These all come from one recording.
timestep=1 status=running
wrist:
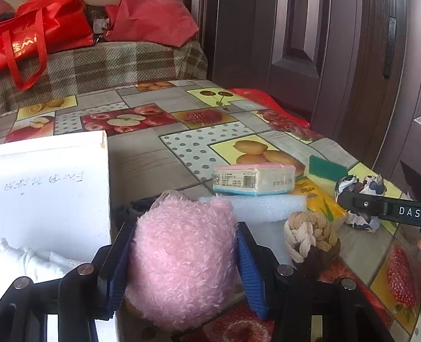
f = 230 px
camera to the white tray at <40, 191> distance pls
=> About 198 mm from the camera.
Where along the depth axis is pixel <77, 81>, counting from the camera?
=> Roughly 550 mm from the viewpoint.
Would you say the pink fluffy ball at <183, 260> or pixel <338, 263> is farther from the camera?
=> Pixel <338, 263> sits farther back.
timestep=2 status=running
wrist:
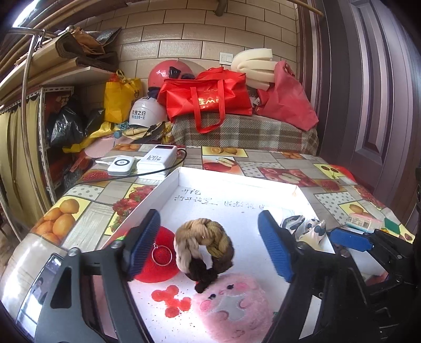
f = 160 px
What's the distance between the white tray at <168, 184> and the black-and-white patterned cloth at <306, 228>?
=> I'd say 230 mm.
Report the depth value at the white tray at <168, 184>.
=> 282 mm, roughly.
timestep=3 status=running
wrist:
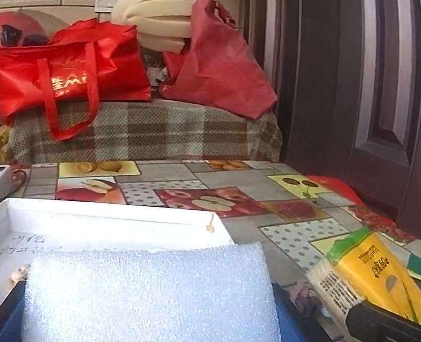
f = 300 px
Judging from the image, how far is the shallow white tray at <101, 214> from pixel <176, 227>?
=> Just about 83 mm.
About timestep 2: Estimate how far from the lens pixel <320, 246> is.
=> Maybe 159 mm.
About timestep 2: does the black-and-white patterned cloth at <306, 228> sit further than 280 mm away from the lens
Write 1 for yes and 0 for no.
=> 0
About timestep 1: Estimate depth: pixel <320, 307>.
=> Roughly 66 mm.
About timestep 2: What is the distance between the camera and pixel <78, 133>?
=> Somewhere near 613 mm.
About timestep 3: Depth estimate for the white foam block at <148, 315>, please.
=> I'd estimate 88 mm.
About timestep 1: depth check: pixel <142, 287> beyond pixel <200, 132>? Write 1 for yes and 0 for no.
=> 0
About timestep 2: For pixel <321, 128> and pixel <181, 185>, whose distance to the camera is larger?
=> Pixel <321, 128> is further away.
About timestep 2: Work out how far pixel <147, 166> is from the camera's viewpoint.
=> It's about 337 mm away.
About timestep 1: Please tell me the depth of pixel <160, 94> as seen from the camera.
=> The depth is 508 mm.
